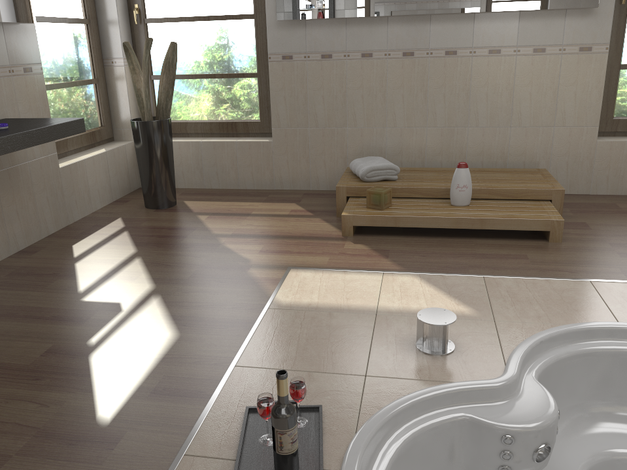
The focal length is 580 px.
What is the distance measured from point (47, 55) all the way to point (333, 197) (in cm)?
226

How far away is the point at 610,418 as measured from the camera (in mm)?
2384

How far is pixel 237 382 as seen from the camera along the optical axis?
81.4 inches

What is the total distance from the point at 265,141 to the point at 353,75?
0.87 m

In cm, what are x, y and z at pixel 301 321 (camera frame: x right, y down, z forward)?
(-5, 37, 251)

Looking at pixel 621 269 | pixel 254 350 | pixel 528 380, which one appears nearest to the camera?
pixel 528 380

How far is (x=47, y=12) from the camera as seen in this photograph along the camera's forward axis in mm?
3989

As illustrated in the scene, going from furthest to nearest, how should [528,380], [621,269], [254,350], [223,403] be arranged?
[621,269], [254,350], [528,380], [223,403]

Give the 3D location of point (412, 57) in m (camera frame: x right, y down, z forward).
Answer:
(0.72, -1.30, 4.27)

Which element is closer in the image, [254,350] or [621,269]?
[254,350]

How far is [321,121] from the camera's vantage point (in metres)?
4.53

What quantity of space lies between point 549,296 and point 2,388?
7.55 feet

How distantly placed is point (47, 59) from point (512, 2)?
10.5 ft

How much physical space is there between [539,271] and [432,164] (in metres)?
1.70

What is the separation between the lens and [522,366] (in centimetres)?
216

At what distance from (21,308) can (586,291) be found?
265cm

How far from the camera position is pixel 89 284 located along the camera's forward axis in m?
2.96

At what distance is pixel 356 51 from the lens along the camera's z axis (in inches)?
170

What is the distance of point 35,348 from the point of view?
2.35 m

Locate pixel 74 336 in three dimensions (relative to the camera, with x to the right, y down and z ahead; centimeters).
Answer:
(-100, 43, 243)

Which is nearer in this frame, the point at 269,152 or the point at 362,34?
the point at 362,34

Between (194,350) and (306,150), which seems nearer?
(194,350)

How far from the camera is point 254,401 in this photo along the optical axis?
1.95 meters
